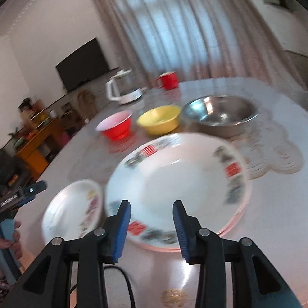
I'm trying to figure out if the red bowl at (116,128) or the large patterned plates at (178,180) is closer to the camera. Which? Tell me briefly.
The large patterned plates is closer.
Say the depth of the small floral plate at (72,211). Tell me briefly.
Maybe 9.4 inches.
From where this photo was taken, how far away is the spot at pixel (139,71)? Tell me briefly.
I'd estimate 69.2 inches.
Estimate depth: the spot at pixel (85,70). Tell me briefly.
73.0 inches from the camera.
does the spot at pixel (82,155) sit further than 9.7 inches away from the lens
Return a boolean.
true
